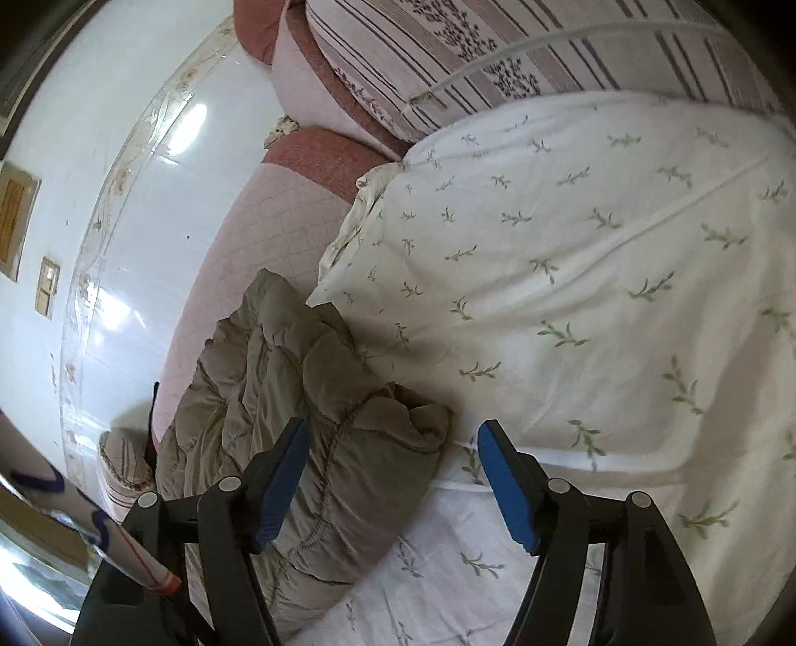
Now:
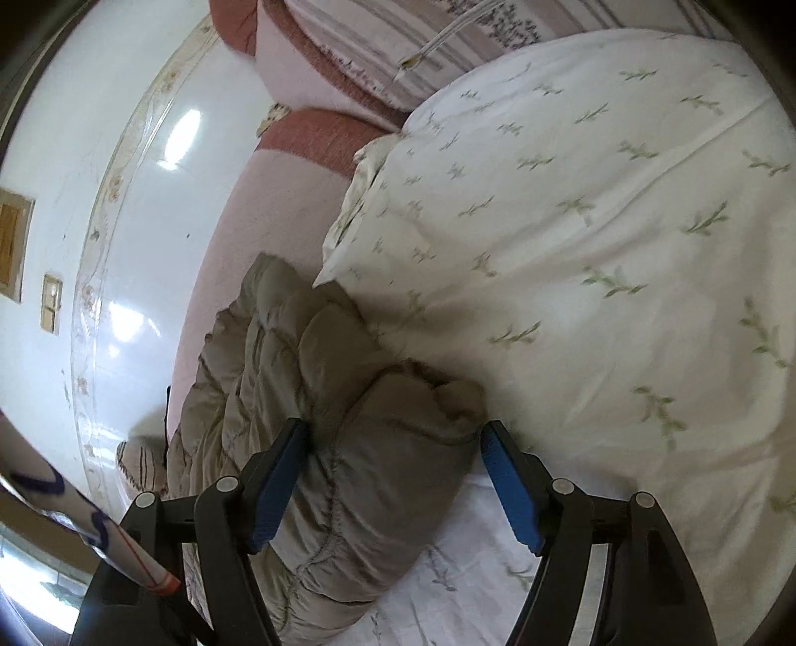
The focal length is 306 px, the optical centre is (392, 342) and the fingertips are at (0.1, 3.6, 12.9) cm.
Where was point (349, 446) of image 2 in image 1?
[342, 449]
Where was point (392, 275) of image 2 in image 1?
[382, 304]
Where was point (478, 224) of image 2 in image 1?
[461, 269]
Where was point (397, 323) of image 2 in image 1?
[383, 348]
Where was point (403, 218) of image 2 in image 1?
[396, 252]
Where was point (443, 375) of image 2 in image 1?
[419, 397]
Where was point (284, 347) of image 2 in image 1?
[289, 364]
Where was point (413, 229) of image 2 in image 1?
[404, 264]
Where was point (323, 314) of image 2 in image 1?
[324, 340]
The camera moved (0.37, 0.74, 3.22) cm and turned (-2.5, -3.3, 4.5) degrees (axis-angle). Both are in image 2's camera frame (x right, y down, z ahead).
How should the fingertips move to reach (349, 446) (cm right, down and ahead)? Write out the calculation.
In image 1: (342, 449)
Lens distortion: small
With the camera's turn undone = (342, 449) rotated by (2.5, 3.3, -4.5) degrees = (368, 436)
Shift in x = 368 − 349 = 19 px
Pixels from centre = 368 − 392 = -24 px
Depth = (focal length × move right − pixels from centre × move ahead) / shift = (306 × 0.37 − (-24) × 3.22) / 19 = (113.22 − (-77.28)) / 19 = 190.5 / 19 = 10.0 cm
Right of the camera ≈ -1.5 cm
Down from the camera ≈ 3.6 cm
From the fingertips = (right, down, depth) − fingertips = (-1.5, 3.6, 10.0) − (0.1, 3.6, 12.9) = (-1.6, 0.0, -2.9) cm
Would the fingertips close on that exact spot? maybe
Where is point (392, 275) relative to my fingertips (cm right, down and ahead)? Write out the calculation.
In image 1: (382, 304)
Lens distortion: small
With the camera's turn undone = (382, 304) rotated by (2.5, 3.3, -4.5) degrees = (396, 291)
Shift in y = 291 − 275 = 16 px
Pixels from centre = 291 − 342 = -51 px
Depth = (focal length × move down − pixels from centre × move ahead) / shift = (306 × 0.74 − (-51) × 3.22) / 16 = (226.44 − (-164.22)) / 16 = 390.66 / 16 = 24.4 cm
Right of the camera ≈ 0.0 cm
Down from the camera ≈ -5.5 cm
From the fingertips = (right, down, depth) − fingertips = (0.0, -5.5, 24.4) − (0.1, 3.6, 12.9) = (-0.1, -9.1, 11.5) cm
Would the fingertips close on that exact spot? no
